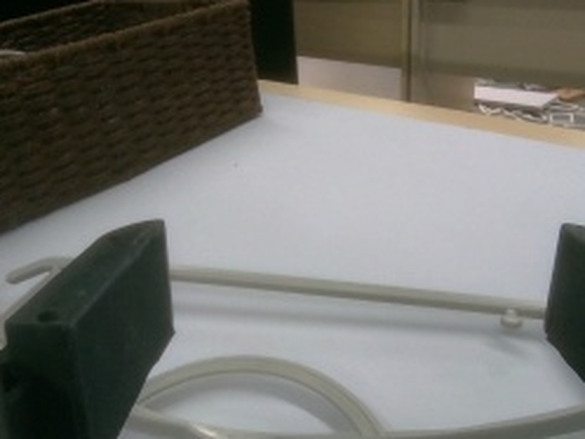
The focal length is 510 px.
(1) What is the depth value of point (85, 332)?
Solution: The depth of point (85, 332) is 6.8 cm.
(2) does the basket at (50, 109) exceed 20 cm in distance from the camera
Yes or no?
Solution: yes
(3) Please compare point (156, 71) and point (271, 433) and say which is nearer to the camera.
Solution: Depth-wise, of point (156, 71) and point (271, 433), the nearer is point (271, 433).
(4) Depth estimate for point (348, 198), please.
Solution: The camera's distance to point (348, 198) comes out to 39.6 cm.
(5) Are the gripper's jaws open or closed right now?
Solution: The jaws are open, with a wide gap between them.
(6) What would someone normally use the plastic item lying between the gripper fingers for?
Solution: Hanging up clothes
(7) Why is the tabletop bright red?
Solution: The tabletop isn't red; it's white.
